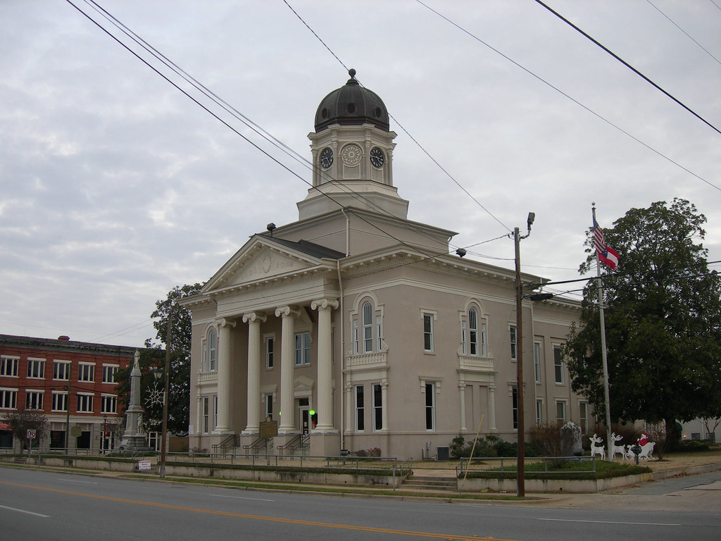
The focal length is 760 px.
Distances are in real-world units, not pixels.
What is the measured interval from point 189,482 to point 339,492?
9.25 meters

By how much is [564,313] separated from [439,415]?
15.7 metres

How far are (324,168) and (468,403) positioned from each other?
1833cm

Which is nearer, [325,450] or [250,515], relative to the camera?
[250,515]

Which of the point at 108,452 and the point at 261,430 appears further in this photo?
the point at 108,452

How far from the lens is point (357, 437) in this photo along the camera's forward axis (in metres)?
40.1

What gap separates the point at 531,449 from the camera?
40.0 metres

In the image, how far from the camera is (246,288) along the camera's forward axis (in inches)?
1838

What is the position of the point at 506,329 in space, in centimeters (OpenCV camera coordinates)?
(874, 352, 4528)

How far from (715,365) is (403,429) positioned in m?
16.6

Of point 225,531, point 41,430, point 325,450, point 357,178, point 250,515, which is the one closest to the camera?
point 225,531

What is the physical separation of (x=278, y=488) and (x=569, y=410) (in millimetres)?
27609

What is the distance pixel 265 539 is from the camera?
43.3 feet

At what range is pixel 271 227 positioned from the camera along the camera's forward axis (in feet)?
165

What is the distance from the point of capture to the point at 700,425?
7181cm

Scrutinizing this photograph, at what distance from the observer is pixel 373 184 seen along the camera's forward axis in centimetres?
4862

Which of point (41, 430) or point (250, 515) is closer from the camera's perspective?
point (250, 515)

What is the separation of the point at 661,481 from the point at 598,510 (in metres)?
9.81

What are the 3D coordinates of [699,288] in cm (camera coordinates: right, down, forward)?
(1837, 97, 4103)

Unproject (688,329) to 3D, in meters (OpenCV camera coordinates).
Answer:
(17.39, 3.12, 40.19)

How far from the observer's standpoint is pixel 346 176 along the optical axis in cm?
4906

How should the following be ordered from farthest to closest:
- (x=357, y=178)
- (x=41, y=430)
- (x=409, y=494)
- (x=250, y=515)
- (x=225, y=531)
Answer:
(x=41, y=430)
(x=357, y=178)
(x=409, y=494)
(x=250, y=515)
(x=225, y=531)

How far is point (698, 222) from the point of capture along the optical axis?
41.9 meters
